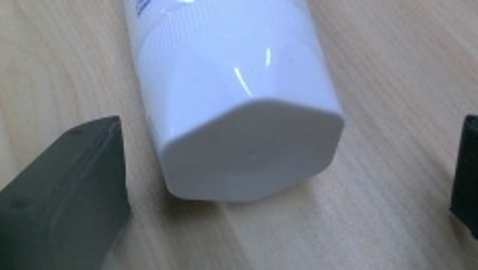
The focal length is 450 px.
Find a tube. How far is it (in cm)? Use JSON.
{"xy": [244, 112], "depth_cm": 7.3}
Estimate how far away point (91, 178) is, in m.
0.074
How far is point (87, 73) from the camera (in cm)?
12.3
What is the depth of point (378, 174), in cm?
10.9
